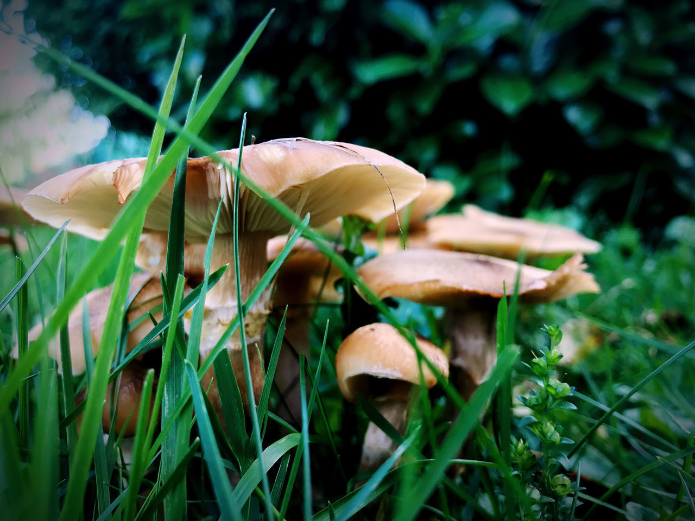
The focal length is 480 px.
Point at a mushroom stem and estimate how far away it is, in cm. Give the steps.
Location: (229, 308)
Endpoints: (218, 411), (242, 233)
Size in the image = √((242 − 218)² + (411 − 233)²) = 180 px
Actual size ≈ 4.6 cm
Distance = focal length × actual size ÷ size in the image = 480 × 4.6 ÷ 180 = 12.3 cm
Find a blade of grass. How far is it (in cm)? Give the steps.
Location: (67, 350)
Endpoints: (62, 235), (69, 461)
Size in the image = √((69 − 62)² + (461 − 235)²) = 226 px
Actual size ≈ 4.3 cm
Distance = focal length × actual size ÷ size in the image = 480 × 4.3 ÷ 226 = 9.1 cm
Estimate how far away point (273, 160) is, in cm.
9.5
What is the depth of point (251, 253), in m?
0.129
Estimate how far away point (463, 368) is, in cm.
16.2
